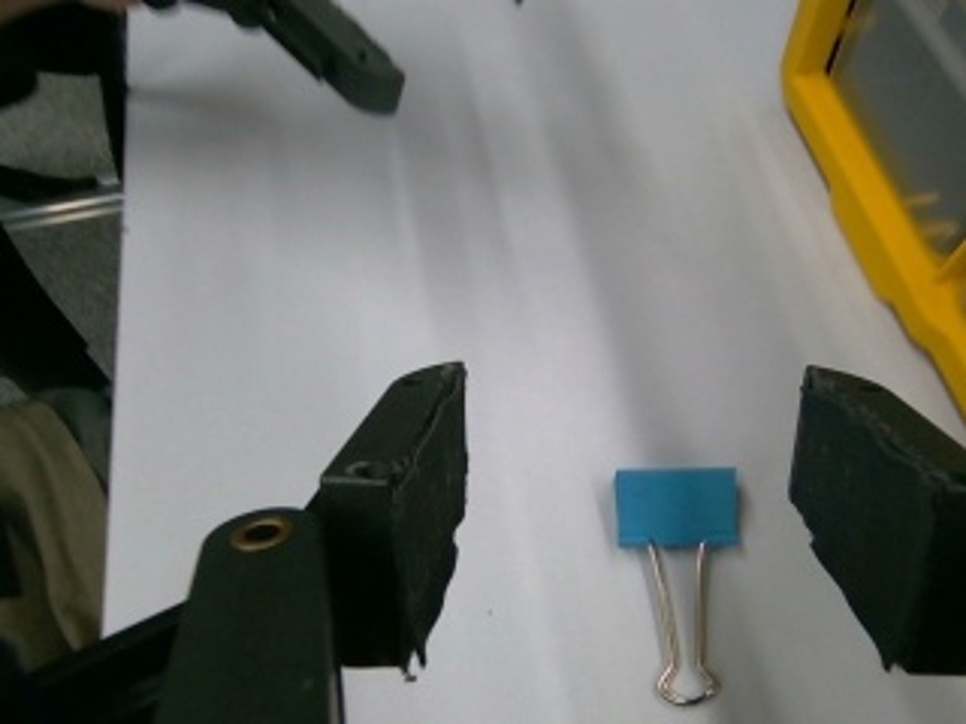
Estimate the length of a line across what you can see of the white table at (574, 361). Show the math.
True size ≈ 33.1 cm
Edges: (119, 361), (925, 361)
Size in the image = 925 - 119 = 806 px
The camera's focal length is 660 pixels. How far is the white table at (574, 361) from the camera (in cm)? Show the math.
Depth = focal length * true size / size in the image = 660 * 33.1 / 806 = 27.1 cm
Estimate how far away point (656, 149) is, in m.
0.321
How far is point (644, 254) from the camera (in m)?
0.293
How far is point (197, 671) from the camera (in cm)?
5.0
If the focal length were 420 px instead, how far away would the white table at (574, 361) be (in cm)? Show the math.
Depth = focal length * true size / size in the image = 420 * 33.1 / 806 = 17.2 cm
